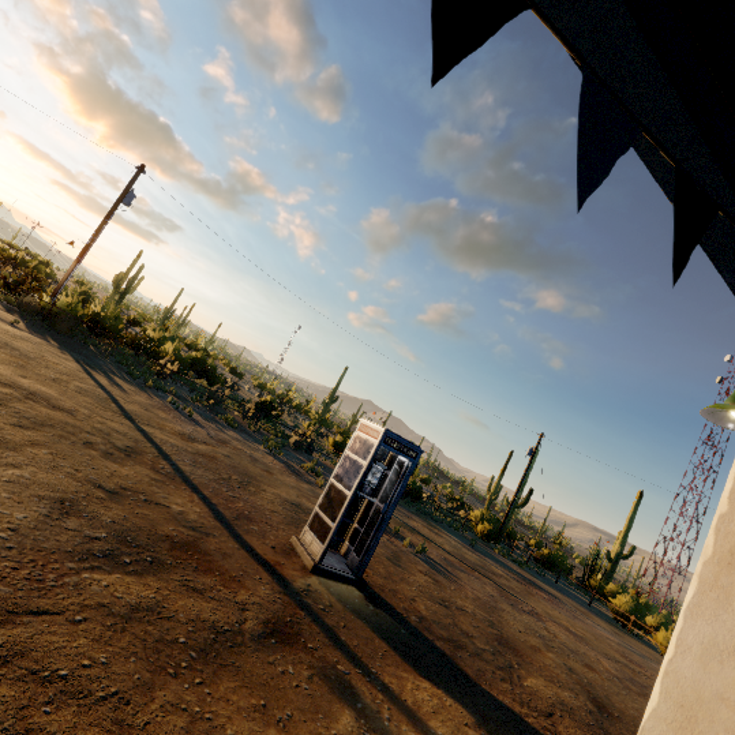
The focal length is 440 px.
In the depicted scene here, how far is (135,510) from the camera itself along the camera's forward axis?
20.7ft

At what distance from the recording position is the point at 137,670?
350 cm

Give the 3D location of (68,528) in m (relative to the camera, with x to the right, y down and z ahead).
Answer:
(-3.30, 1.79, 4.98)

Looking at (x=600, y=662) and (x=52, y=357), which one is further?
(x=52, y=357)

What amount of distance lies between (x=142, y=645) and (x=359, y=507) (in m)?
5.42

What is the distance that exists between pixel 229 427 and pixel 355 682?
593 inches

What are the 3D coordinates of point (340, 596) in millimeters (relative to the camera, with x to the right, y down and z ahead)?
(-428, 3696, 7090)

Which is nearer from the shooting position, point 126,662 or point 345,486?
point 126,662

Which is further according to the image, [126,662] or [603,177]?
[126,662]

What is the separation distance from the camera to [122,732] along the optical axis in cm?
292

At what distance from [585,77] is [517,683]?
8901 millimetres

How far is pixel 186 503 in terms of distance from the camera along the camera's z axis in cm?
753

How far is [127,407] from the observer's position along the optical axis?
12143mm

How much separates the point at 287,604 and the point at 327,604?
92 centimetres

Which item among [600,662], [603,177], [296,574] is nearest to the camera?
[603,177]

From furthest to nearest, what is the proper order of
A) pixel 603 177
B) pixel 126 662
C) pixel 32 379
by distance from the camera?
pixel 32 379
pixel 126 662
pixel 603 177

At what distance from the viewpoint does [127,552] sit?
16.8 feet

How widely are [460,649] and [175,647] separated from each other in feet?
17.6

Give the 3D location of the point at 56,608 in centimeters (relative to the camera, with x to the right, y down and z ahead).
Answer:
(-257, 201, 373)

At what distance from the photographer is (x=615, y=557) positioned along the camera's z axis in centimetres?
3466

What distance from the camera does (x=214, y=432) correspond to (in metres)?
15.5

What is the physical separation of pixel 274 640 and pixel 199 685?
1333mm

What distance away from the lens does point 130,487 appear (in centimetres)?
696
